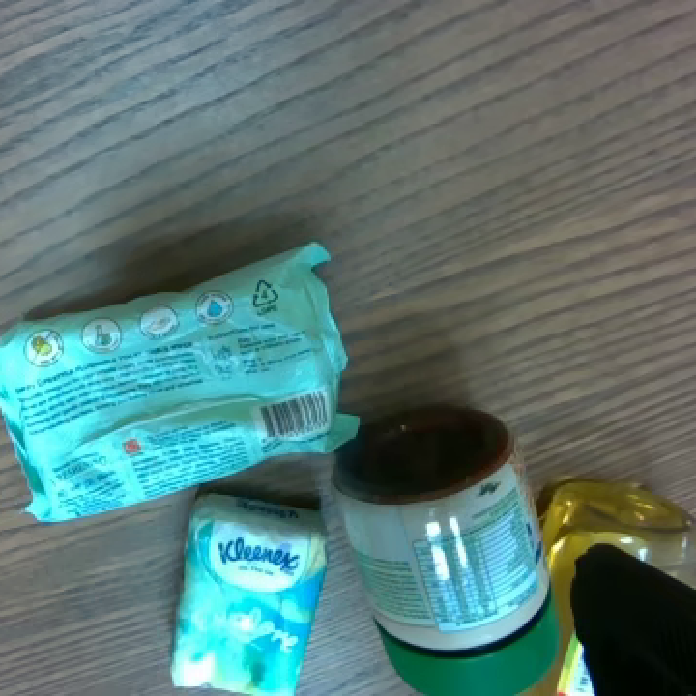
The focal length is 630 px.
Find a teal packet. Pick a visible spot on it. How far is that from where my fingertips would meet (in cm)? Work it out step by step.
Where the fingertips would meet: pixel (273, 575), depth ≈ 9.5 cm
Teal packet: pixel (167, 387), depth ≈ 21.6 cm
Ahead = object depth − fingertip depth = 21.6 − 9.5 = 12.1 cm
Right of the fingertips ≈ -3.7 cm
Down from the fingertips ≈ -2.0 cm
Straight-line distance = √(ahead² + right² + down²) = √(12.1² + (-3.7)² + (-2.0)²) = 12.8 cm
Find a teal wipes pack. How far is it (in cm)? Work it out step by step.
Position in the image: (256, 557)
Opposite edges: (185, 588), (315, 604)
Apparent size = √((315 − 185)² + (604 − 588)²) = 131 px
True size ≈ 5.0 cm
Depth = focal length × true size ÷ apparent size = 630 × 5.0 ÷ 131 = 24.0 cm
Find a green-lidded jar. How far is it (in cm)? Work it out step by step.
Position in the image: (428, 480)
Opposite edges: (363, 582), (537, 530)
Apparent size = √((537 − 363)² + (582 − 530)²) = 182 px
True size ≈ 6.0 cm
Depth = focal length × true size ÷ apparent size = 630 × 6.0 ÷ 182 = 20.8 cm
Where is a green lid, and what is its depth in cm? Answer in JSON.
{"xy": [441, 667], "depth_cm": 21.0}
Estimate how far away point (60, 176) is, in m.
0.219
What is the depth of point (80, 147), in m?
0.217
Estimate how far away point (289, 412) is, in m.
0.225
